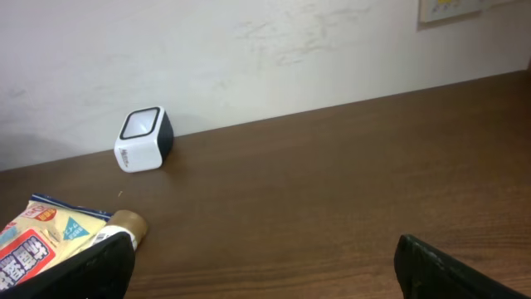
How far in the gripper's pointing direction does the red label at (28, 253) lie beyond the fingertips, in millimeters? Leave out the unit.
139
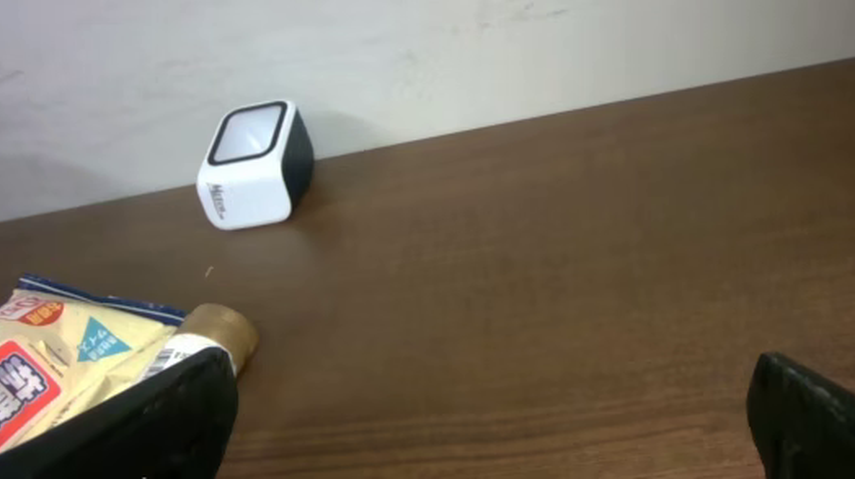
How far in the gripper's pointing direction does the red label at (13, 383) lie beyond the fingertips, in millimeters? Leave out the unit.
138
